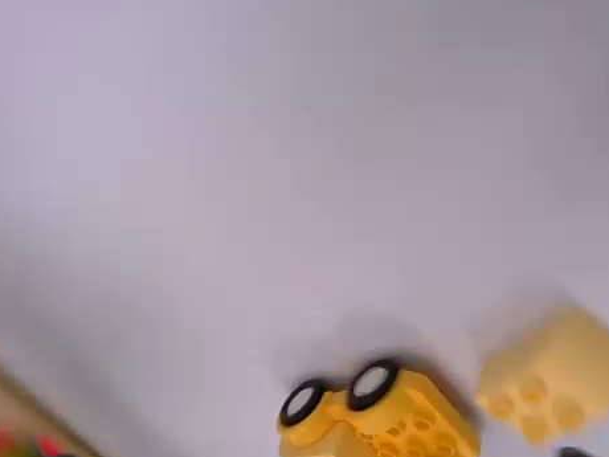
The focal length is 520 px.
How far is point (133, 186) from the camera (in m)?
0.24
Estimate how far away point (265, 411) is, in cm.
31.1
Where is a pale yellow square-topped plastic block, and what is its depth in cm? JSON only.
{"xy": [556, 382], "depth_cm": 18.0}
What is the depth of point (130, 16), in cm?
18.6
